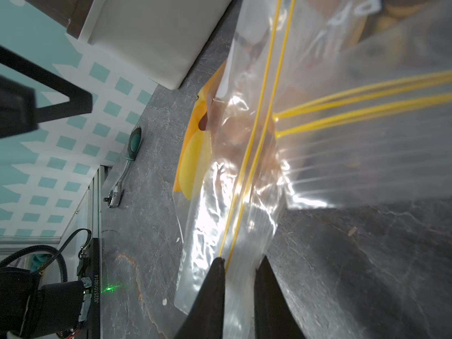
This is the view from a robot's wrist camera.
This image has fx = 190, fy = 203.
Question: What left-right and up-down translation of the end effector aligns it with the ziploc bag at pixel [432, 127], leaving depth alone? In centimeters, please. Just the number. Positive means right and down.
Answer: (+10.4, -5.9)

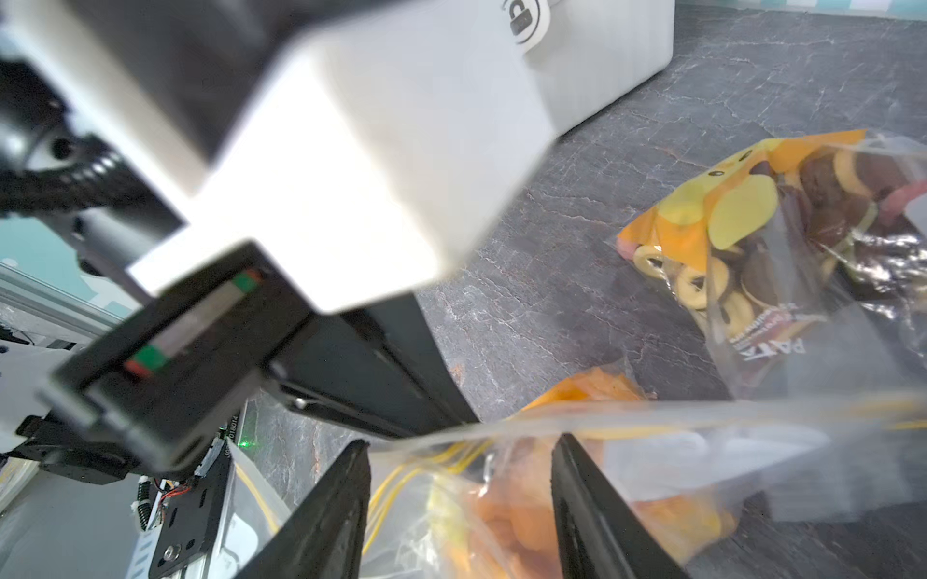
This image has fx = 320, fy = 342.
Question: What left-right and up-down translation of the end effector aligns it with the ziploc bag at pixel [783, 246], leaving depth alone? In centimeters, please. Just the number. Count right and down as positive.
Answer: (+15.2, -3.3)

